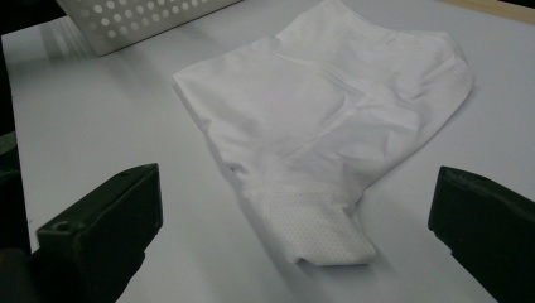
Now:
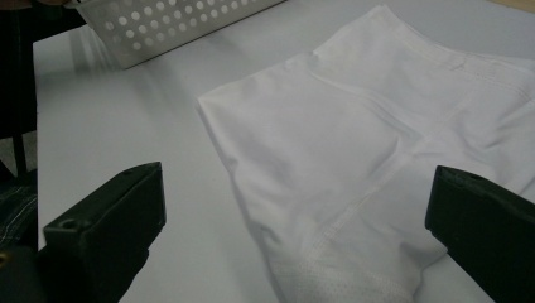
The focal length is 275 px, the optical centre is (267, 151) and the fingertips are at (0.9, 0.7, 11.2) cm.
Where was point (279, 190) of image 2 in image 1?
[247, 139]
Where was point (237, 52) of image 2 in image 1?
[208, 39]
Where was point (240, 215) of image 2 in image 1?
[214, 163]
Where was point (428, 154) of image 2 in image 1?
[369, 106]
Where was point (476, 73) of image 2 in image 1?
[405, 44]
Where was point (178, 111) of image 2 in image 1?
[153, 89]
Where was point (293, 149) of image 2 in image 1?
[258, 109]
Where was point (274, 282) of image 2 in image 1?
[244, 206]
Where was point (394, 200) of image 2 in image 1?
[341, 138]
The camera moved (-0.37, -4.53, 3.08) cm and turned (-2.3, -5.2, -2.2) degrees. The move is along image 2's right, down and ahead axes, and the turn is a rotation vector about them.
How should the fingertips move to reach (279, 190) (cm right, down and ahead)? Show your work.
In image 1: (247, 139)
Lens distortion: small
Without the rotation = (247, 139) rotated by (2.3, 5.2, 2.2) degrees = (273, 128)
Disparity in y = 128 - 190 = -62 px
Pixels from centre = 128 - 151 = -23 px
Depth = (focal length * move down - pixels from centre * move ahead) / disparity = (275 * (-4.53) - (-23) * 3.08) / (-62) = (-1245.75 - (-70.84)) / (-62) = -1174.91 / (-62) = 19.0 cm
Right of the camera = (x - centre x) * depth / focal length = (279 - 267) * 19.0 / 275 = 0.8 cm
Down from the camera = (y - centre y) * depth / focal length = (190 - 151) * 19.0 / 275 = 2.7 cm
From the fingertips = (right, down, depth) - fingertips = (0.8, 2.7, 19.0) - (0.9, 0.7, 11.2) = (-0.1, 2.0, 7.8) cm
Is that point where the fingertips would close? no
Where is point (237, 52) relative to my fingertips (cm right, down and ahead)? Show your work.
In image 1: (208, 39)
Lens distortion: small
Without the rotation = (208, 39) rotated by (2.3, 5.2, 2.2) degrees = (237, 26)
Disparity in y = 26 - 52 = -26 px
Pixels from centre = 26 - 151 = -125 px
Depth = (focal length * move down - pixels from centre * move ahead) / disparity = (275 * (-4.53) - (-125) * 3.08) / (-26) = (-1245.75 - (-385)) / (-26) = -860.75 / (-26) = 33.1 cm
Right of the camera = (x - centre x) * depth / focal length = (237 - 267) * 33.1 / 275 = -3.6 cm
Down from the camera = (y - centre y) * depth / focal length = (52 - 151) * 33.1 / 275 = -11.9 cm
From the fingertips = (right, down, depth) - fingertips = (-3.6, -11.9, 33.1) - (0.9, 0.7, 11.2) = (-4.5, -12.6, 21.9) cm
Is that point where the fingertips would close? no
